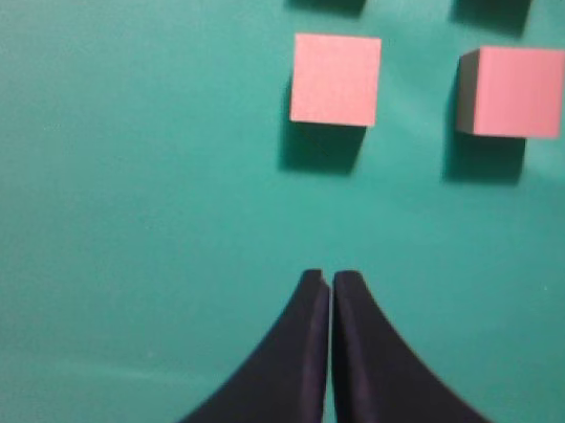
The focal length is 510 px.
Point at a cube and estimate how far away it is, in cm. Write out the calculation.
Position in the image: (512, 88)
Edge pixels: (459, 89), (562, 95)
Size in pixels = sqrt((562 - 459)^2 + (95 - 89)^2) = 103 px
Actual size ≈ 3.7 cm
Depth = focal length * actual size / size in pixels = 510 * 3.7 / 103 = 18.3 cm
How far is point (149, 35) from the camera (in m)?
0.212
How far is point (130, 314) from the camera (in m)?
0.224
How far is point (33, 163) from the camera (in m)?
0.218
